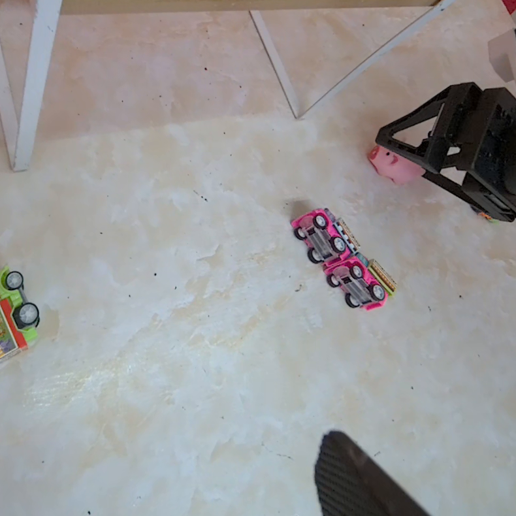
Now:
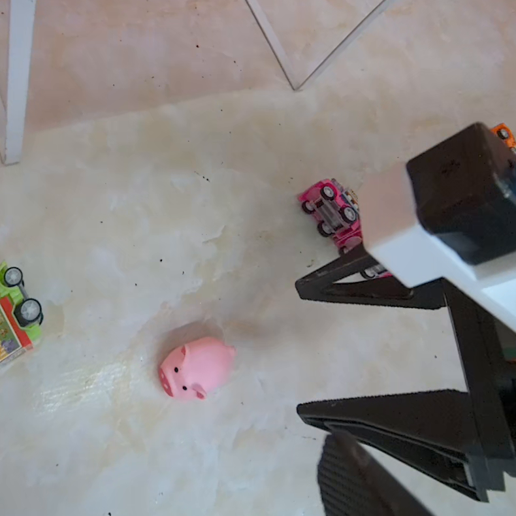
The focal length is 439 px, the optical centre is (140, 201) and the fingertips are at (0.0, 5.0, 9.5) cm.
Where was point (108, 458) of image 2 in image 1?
[91, 459]
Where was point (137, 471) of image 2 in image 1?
[118, 474]
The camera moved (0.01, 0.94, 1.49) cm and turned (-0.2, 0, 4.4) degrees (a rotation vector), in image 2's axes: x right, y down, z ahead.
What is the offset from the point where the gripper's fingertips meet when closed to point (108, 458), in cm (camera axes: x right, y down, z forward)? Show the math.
Same point in image 1: (91, 459)
Lens distortion: small
With the camera's turn undone = (91, 459) rotated by (0.2, 0, -4.4) degrees = (111, 460)
Disparity in x = 111 − 108 = 3 px, too small to triangulate
Estimated depth ≈ 26.5 cm
Right of the camera ≈ -1.9 cm
Down from the camera ≈ 14.5 cm
From the fingertips = (right, down, depth) − fingertips = (-1.9, 14.5, 26.5) − (0.0, 5.0, 9.5) = (-1.9, 9.5, 17.0) cm
Between the fingers? no
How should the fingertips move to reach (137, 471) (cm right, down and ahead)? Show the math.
Same point in image 1: (118, 474)
Lens distortion: small
With the camera's turn undone = (118, 474) rotated by (0.2, 0, -4.4) degrees = (139, 473)
Disparity in x = 139 − 137 = 2 px, too small to triangulate
Estimated depth ≈ 26.6 cm
Right of the camera ≈ -0.2 cm
Down from the camera ≈ 15.4 cm
From the fingertips = (right, down, depth) − fingertips = (-0.2, 15.4, 26.6) − (0.0, 5.0, 9.5) = (-0.2, 10.4, 17.1) cm
Between the fingers? no
